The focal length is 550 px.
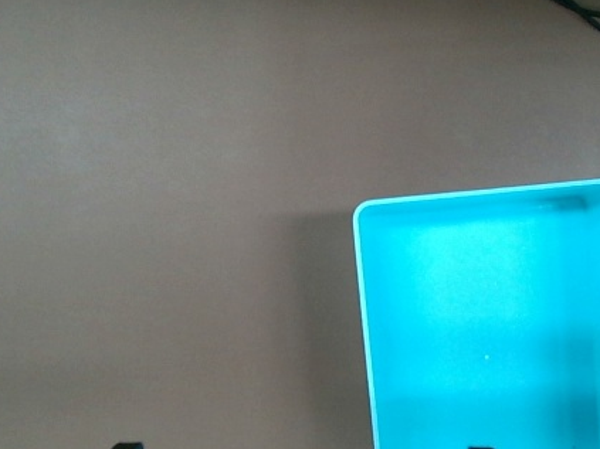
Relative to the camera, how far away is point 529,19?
0.507 meters

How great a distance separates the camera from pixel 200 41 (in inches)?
20.32

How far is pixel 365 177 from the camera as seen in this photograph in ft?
1.677

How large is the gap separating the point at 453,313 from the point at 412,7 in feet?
0.942

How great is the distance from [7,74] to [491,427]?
554mm

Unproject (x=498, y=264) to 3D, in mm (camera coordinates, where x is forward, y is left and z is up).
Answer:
(505, -188, -38)

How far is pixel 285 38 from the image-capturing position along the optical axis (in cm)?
51.4

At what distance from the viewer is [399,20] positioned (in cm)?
51.0

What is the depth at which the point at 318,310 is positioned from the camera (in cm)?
51.2

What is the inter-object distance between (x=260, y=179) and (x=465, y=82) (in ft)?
0.693

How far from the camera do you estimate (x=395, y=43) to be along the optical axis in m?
0.511

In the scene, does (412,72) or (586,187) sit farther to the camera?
(412,72)

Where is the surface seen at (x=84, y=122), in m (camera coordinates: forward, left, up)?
(0.520, 0.194, 0.091)

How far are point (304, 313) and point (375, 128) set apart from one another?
7.28 inches

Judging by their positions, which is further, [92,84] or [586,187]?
[92,84]

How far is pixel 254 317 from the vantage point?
514 millimetres
